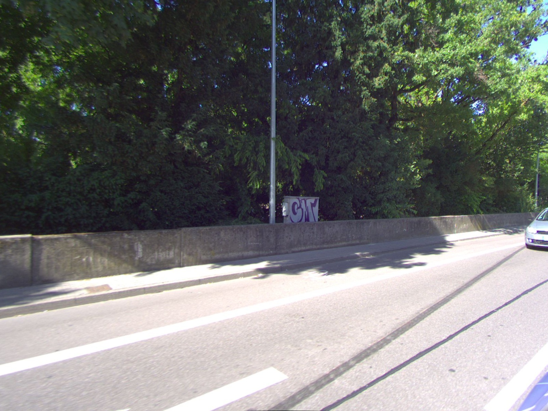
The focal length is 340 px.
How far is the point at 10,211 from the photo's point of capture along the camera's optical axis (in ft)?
22.4

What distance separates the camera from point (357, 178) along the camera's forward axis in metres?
12.2

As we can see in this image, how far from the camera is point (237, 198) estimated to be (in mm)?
10552

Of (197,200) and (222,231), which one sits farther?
(197,200)

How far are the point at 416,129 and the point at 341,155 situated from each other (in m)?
6.52

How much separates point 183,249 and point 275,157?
13.4ft

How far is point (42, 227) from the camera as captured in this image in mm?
7298

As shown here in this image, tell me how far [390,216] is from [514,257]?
4.25m

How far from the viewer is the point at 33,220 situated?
7.08m

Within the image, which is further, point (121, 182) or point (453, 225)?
point (453, 225)

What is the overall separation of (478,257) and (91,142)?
33.4 ft

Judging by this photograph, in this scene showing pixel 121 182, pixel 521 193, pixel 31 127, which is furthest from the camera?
pixel 521 193

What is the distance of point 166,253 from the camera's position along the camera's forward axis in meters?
7.04

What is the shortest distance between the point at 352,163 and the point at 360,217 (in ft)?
9.46

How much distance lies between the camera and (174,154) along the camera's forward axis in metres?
8.29

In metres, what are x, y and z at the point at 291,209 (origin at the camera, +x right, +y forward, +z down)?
(0.55, 10.54, 0.13)

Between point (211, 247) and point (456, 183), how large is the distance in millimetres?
15066

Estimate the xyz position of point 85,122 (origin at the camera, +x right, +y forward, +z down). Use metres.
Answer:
(-3.91, 7.20, -1.67)

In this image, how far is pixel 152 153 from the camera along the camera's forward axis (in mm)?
7926

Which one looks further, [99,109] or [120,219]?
[120,219]

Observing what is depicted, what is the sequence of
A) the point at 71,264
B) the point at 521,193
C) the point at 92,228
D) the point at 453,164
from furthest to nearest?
the point at 521,193 → the point at 453,164 → the point at 92,228 → the point at 71,264

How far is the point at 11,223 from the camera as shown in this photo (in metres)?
7.09

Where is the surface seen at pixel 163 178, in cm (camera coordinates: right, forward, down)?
(-276, 858, -66)
